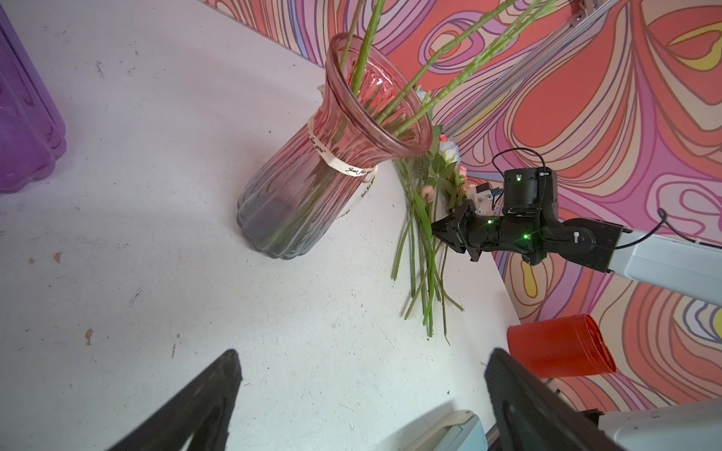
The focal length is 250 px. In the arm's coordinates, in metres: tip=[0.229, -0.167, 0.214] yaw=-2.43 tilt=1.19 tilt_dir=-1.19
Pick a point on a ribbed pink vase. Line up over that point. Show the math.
Ribbed pink vase: pixel (294, 198)
Where the gripper would land: (216, 393)
Gap right in the image ~ -0.002 m
Gap up in the image ~ 0.137 m
Image right, in the arm's axes = (cos(yaw), sin(yaw)) = (cos(-2.43), sin(-2.43)) = (-0.757, -0.653)
Image up, in the arm's axes = (-sin(yaw), cos(yaw)) = (0.653, -0.757)
Move = gap right * image right + gap up * image up = -0.002 * (-0.757, -0.653) + 0.137 * (0.653, -0.757) = (0.091, -0.102) m
Goal = tip + move = (0.229, -0.167) + (0.091, -0.102) = (0.320, -0.269) m
Distance to move = sqrt(0.091**2 + (-0.102)**2) = 0.137 m
Lined up before the move (within 0.02 m)? 0.137 >= 0.02, so no
